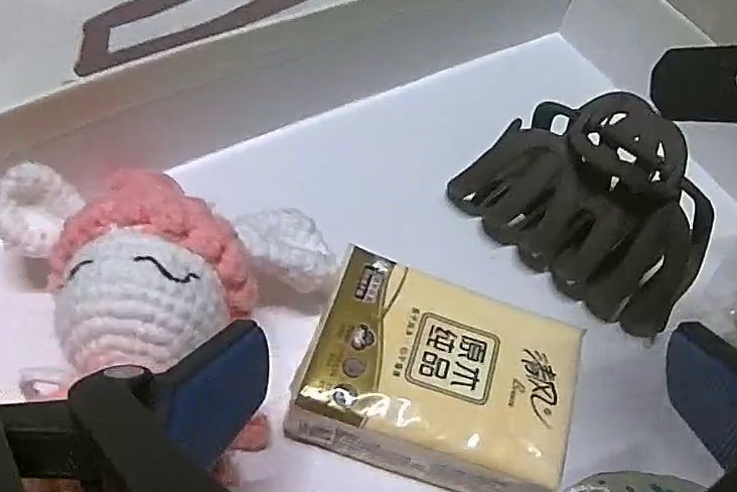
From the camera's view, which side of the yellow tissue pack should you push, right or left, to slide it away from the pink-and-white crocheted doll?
left

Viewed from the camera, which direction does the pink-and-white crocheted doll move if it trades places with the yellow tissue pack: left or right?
right

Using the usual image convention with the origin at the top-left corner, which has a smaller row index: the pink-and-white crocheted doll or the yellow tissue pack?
the pink-and-white crocheted doll

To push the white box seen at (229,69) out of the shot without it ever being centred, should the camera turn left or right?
right

